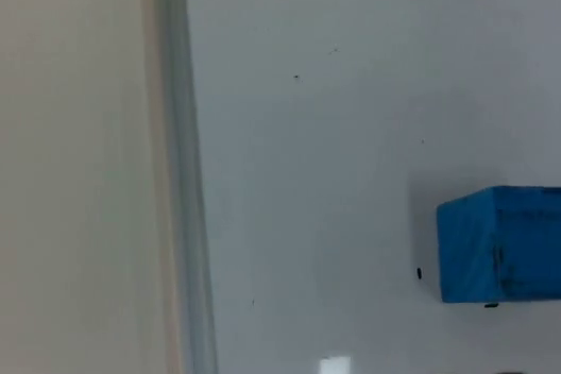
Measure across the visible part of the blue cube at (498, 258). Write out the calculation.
Actual size ≈ 5.0 cm
Opposite edges: (498, 186), (498, 302)
Size in the image = 302 − 186 = 116 px
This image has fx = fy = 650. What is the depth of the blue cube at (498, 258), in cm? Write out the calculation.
Distance = focal length × actual size / size in the image = 650 × 5.0 / 116 = 28.0 cm
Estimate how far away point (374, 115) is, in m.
0.340
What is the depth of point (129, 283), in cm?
30.1
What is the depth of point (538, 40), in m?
0.369
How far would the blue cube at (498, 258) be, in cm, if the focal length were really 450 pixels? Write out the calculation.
Distance = focal length × actual size / size in the image = 450 × 5.0 / 116 = 19.4 cm
